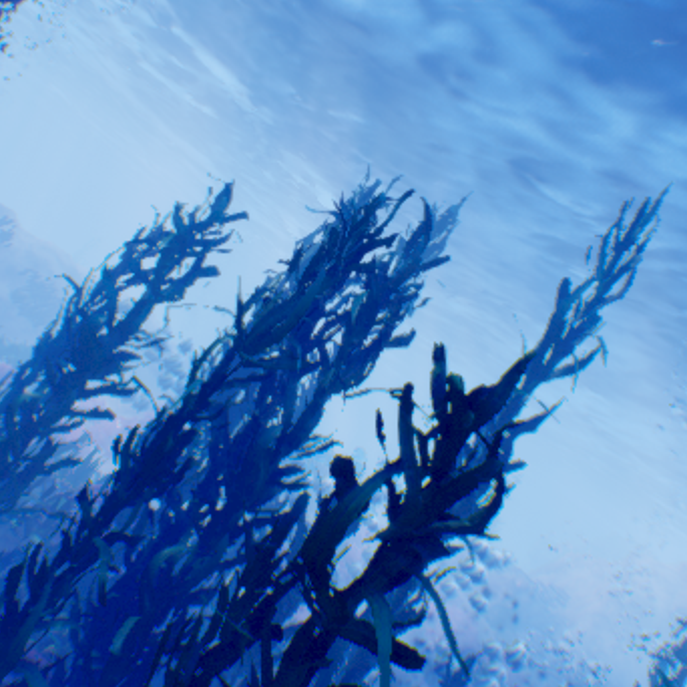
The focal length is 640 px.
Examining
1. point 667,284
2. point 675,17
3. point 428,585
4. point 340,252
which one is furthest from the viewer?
point 667,284

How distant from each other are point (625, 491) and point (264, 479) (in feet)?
172

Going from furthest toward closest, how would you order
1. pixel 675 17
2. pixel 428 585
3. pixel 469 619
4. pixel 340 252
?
pixel 469 619 > pixel 675 17 > pixel 340 252 > pixel 428 585

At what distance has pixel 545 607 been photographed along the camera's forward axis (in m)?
28.8

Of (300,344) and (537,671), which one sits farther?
(537,671)

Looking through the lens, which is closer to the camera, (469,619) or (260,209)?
(469,619)

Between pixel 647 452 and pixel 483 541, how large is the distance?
25553 mm

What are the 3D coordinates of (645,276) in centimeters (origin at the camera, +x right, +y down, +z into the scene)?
(836, -199, 1772)

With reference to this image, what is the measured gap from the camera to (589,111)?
41.4 ft

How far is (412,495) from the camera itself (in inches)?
139

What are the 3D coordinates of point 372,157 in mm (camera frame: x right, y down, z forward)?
(1077, -6896, 22652)

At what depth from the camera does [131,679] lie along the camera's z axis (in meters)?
5.77

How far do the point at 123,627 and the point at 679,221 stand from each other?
45.2 feet

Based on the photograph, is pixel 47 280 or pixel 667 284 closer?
pixel 667 284

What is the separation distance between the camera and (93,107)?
179ft

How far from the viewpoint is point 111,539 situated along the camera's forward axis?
541cm

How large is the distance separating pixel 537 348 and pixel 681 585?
98.7 ft

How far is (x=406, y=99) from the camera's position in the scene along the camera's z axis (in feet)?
55.8

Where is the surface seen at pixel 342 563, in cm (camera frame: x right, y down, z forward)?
(-3, 714, 2353)

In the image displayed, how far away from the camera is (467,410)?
359 centimetres

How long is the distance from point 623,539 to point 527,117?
4615cm

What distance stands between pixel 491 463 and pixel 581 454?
5052cm

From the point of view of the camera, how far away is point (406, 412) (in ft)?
11.5
